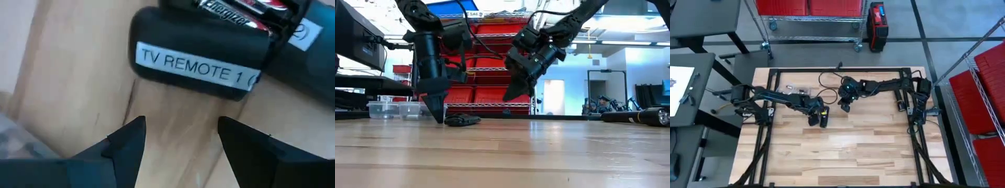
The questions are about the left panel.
[request] Straight-line distance, gripper fingertips to the black TV remote at column 196, row 68? Tell me briefly.
[reply] 4.3cm.
